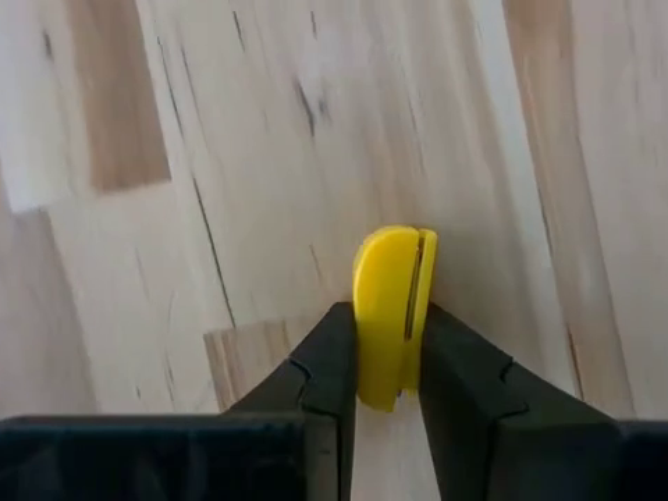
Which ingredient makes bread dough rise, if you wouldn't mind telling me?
Usually yeast
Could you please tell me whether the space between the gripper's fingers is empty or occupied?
It is occupied by a small yellow object.
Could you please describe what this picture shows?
A small yellow object with a rounded end and a narrow slot sits between two dark gripper fingers above a light wooden surface.
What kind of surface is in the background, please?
A light wooden surface
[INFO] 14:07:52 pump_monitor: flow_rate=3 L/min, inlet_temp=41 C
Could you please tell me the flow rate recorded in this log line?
The flow rate is 3 L/min.
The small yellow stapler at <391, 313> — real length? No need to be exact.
Estimated 38 millimetres.
